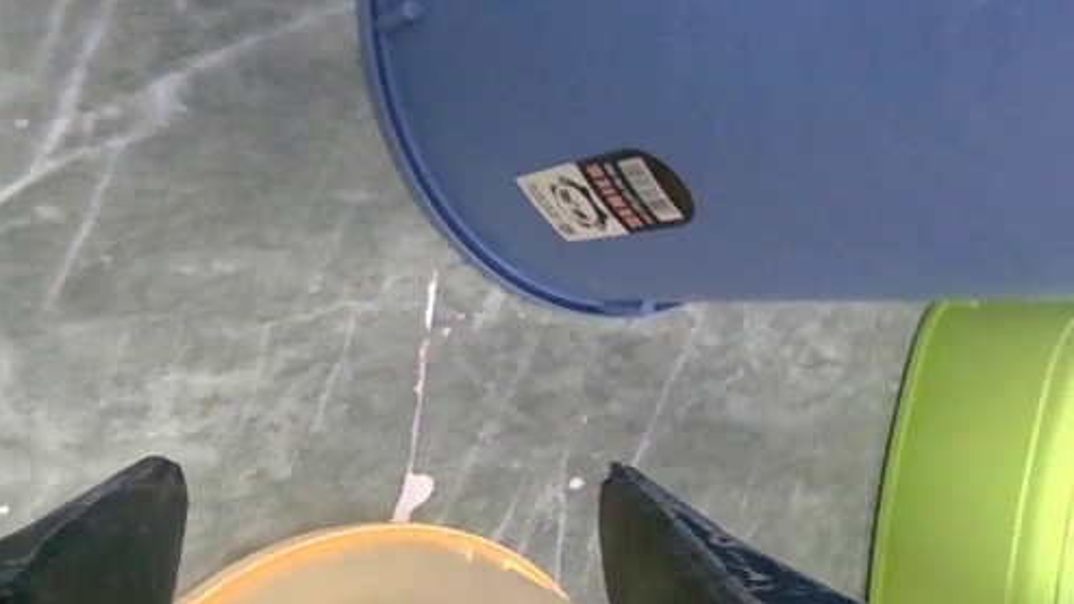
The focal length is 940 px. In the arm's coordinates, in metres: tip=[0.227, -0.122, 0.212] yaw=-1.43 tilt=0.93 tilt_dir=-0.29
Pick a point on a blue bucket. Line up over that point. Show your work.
Blue bucket: pixel (772, 68)
Where the gripper would land: (128, 379)
Error right in the image: about 0.112 m
Error up in the image: about 0.083 m
Image right, in the arm's axes = (cos(yaw), sin(yaw)) = (cos(-1.43), sin(-1.43)) = (0.140, -0.990)
Image up, in the arm's axes = (-sin(yaw), cos(yaw)) = (0.990, 0.140)
Move = error right * image right + error up * image up = 0.112 * (0.140, -0.990) + 0.083 * (0.990, 0.140) = (0.098, -0.099) m
Goal = tip + move = (0.227, -0.122) + (0.098, -0.099) = (0.325, -0.221) m
Length of the move = sqrt(0.098^2 + (-0.099)^2) = 0.139 m
Lined up to begin with (within 0.02 m)? 0.139 >= 0.02, so no
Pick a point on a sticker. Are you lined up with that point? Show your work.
Sticker: pixel (605, 198)
Where the gripper would land: (128, 379)
Error right in the image: about 0.124 m
Error up in the image: about 0.059 m
Image right, in the arm's axes = (cos(yaw), sin(yaw)) = (cos(-1.43), sin(-1.43)) = (0.140, -0.990)
Image up, in the arm's axes = (-sin(yaw), cos(yaw)) = (0.990, 0.140)
Move = error right * image right + error up * image up = 0.124 * (0.140, -0.990) + 0.059 * (0.990, 0.140) = (0.076, -0.114) m
Goal = tip + move = (0.227, -0.122) + (0.076, -0.114) = (0.303, -0.236) m
Length of the move = sqrt(0.076^2 + (-0.114)^2) = 0.137 m
Lined up (within 0.02 m)? 0.137 >= 0.02, so no
